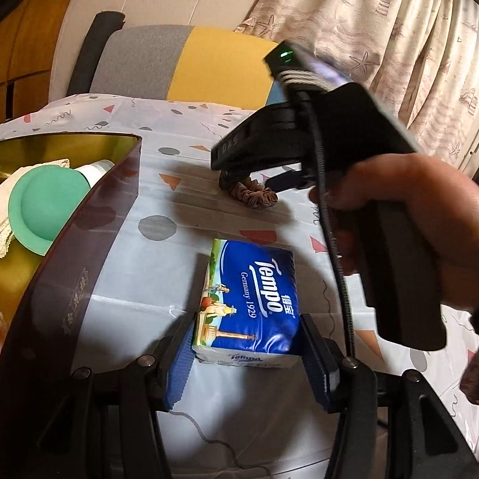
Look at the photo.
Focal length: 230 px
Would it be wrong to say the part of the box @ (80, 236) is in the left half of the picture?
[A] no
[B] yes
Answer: A
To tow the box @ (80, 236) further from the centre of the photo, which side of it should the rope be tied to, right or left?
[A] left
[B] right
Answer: A
